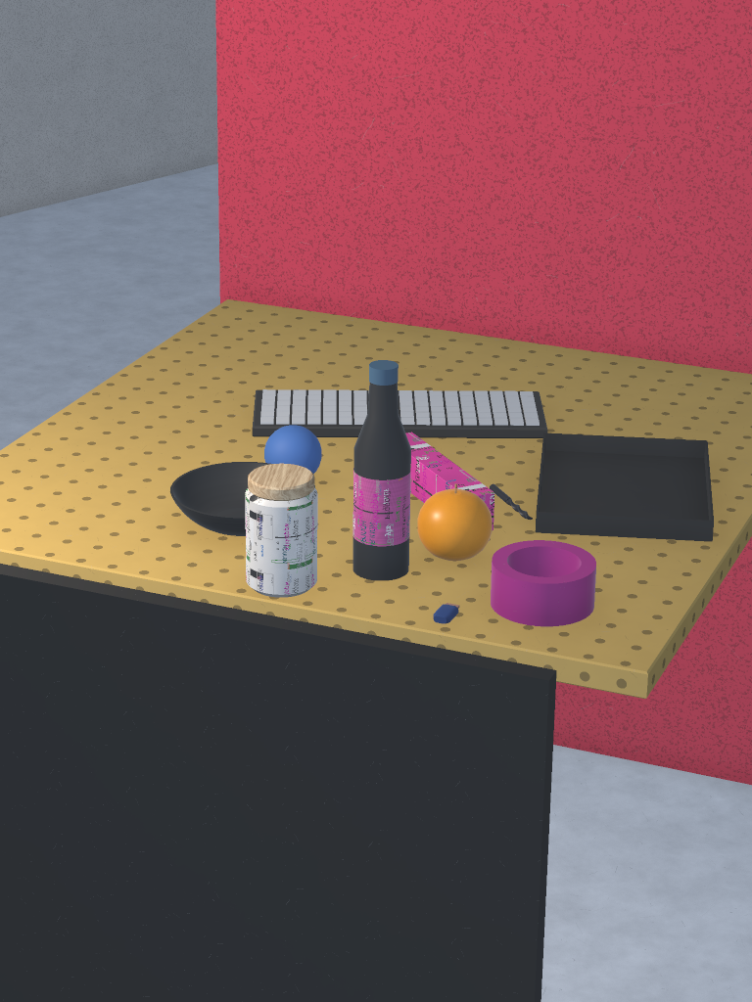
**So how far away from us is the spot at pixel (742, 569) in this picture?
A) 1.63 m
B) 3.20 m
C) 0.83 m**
B

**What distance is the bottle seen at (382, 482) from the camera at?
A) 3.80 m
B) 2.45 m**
B

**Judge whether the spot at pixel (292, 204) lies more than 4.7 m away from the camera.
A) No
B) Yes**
A

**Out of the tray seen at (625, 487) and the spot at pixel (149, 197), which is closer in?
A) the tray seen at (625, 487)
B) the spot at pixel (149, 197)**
A

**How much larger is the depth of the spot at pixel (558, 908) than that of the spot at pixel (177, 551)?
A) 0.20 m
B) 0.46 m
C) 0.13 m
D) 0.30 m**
B

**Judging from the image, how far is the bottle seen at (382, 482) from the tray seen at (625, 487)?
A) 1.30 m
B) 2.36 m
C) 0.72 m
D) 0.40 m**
D

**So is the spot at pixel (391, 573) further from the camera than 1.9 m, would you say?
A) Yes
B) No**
A

